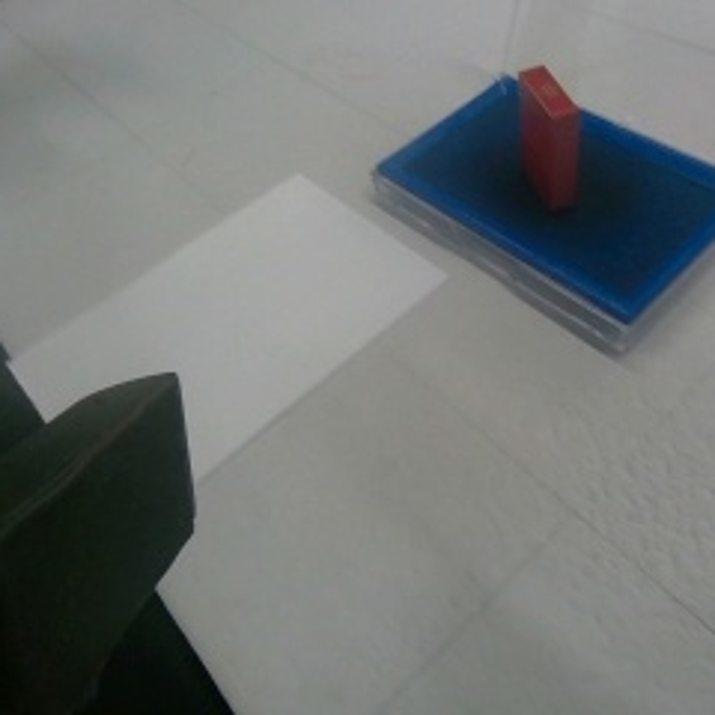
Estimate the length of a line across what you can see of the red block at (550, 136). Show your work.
Physical span ≈ 5.0 cm
Opposite edges: (548, 69), (554, 209)
Span in the image = √((554 - 548)² + (209 - 69)²) = 140 px
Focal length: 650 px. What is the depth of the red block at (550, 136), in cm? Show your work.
Depth = focal length × physical span / span in the image = 650 × 5.0 / 140 = 23.2 cm
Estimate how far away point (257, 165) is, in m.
0.32
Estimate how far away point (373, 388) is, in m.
0.23
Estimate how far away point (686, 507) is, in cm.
19.5
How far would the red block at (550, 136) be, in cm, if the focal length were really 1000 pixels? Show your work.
Depth = focal length × physical span / span in the image = 1000 × 5.0 / 140 = 35.7 cm
